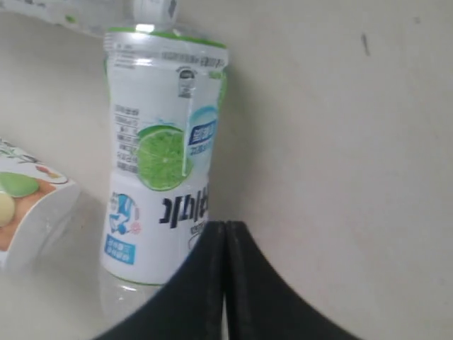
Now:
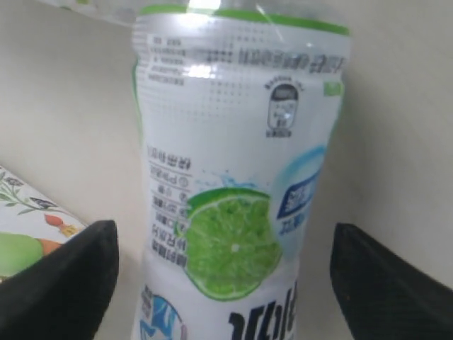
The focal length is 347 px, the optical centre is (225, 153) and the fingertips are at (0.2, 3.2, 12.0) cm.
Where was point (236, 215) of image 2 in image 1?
[164, 141]
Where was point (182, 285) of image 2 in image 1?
[136, 184]
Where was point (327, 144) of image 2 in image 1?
[217, 107]
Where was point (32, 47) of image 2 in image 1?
[26, 51]
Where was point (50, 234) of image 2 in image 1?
[41, 176]
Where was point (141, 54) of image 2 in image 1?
[110, 53]
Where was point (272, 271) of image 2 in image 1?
[187, 176]
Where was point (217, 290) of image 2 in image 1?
[156, 185]
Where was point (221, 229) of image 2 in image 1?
[157, 149]
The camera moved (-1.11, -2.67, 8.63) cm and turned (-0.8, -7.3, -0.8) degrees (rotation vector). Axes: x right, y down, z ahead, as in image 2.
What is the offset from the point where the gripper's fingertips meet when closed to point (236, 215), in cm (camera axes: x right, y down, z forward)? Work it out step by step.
Match in image 1: (164, 141)
Lens distortion: small
Corrected for the turn = (164, 141) rotated by (0.8, 7.3, 0.8) degrees = (209, 136)
Shift in y = 136 - 215 = -79 px
Pixels from centre = 136 - 153 = -17 px
Depth = (focal length * move down - pixels from centre * move ahead) / shift = (347 * (-2.67) - (-17) * 8.63) / (-79) = (-926.49 - (-146.71)) / (-79) = -779.78 / (-79) = 9.9 cm
Right of the camera = (x - centre x) * depth / focal length = (236 - 225) * 9.9 / 347 = 0.3 cm
Down from the camera = (y - centre y) * depth / focal length = (215 - 153) * 9.9 / 347 = 1.8 cm
From the fingertips = (right, down, depth) - fingertips = (0.3, 1.8, 9.9) - (0.2, 3.2, 12.0) = (0.1, -1.4, -2.1) cm
Between the fingers? no
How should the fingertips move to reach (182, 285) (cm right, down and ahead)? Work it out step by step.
Match in image 1: (136, 184)
Lens distortion: small
Corrected for the turn = (136, 184) rotated by (0.8, 7.3, 0.8) degrees = (182, 178)
Shift in y = 178 - 285 = -107 px
Pixels from centre = 178 - 153 = 25 px
Depth = (focal length * move down - pixels from centre * move ahead) / shift = (347 * (-2.67) - 25 * 8.63) / (-107) = (-926.49 - 215.75) / (-107) = -1142.24 / (-107) = 10.7 cm
Right of the camera = (x - centre x) * depth / focal length = (182 - 225) * 10.7 / 347 = -1.3 cm
Down from the camera = (y - centre y) * depth / focal length = (285 - 153) * 10.7 / 347 = 4.1 cm
From the fingertips = (right, down, depth) - fingertips = (-1.3, 4.1, 10.7) - (0.2, 3.2, 12.0) = (-1.5, 0.9, -1.3) cm
Between the fingers? yes
